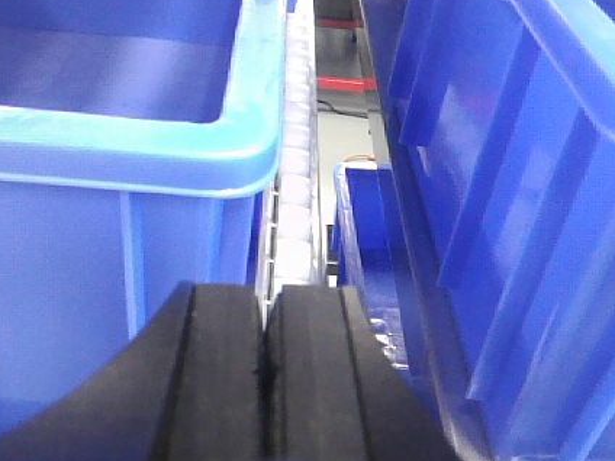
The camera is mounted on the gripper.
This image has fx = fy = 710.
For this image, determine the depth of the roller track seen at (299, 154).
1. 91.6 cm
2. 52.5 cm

2.

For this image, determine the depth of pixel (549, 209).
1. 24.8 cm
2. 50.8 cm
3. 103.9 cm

1.

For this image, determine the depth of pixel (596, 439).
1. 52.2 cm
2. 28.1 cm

2.

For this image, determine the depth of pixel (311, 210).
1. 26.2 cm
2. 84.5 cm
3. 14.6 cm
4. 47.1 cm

4.

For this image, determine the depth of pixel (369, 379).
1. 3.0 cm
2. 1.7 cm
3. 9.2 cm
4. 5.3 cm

3.

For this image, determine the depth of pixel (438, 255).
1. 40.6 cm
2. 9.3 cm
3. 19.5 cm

1.

